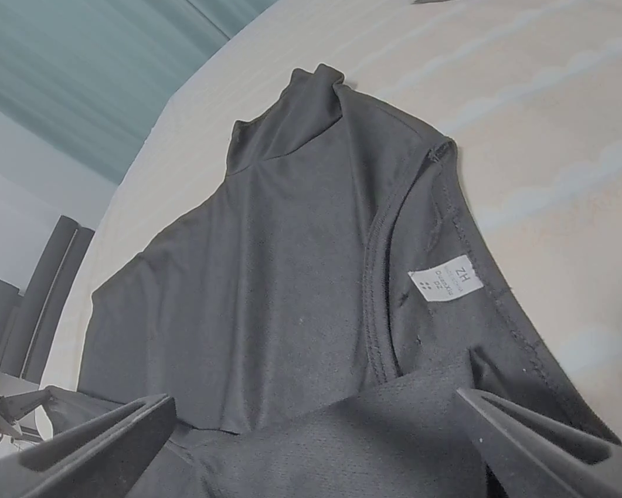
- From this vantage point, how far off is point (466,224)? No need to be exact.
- about 0.15 meters
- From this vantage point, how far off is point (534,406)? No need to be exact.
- about 0.09 meters
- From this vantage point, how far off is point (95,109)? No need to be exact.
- about 1.67 meters
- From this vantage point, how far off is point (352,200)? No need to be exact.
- about 0.20 meters
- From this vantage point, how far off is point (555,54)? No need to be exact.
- about 0.15 meters
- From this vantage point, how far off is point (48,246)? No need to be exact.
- about 1.71 meters
